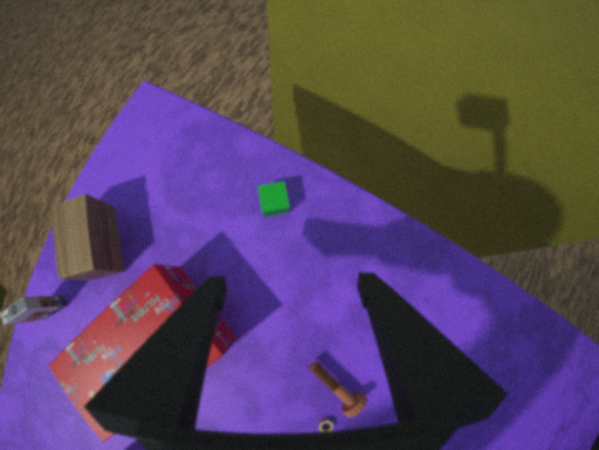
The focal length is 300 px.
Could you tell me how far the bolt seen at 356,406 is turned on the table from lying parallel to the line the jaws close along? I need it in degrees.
49 deg

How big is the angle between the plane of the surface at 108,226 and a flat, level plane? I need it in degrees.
90 deg

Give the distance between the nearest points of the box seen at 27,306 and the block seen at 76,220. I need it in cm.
3 cm

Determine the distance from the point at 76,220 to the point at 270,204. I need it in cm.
13 cm

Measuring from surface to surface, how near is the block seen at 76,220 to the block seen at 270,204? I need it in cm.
11 cm

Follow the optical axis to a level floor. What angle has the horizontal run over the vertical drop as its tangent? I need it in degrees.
10 deg

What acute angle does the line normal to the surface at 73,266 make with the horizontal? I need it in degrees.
90 deg

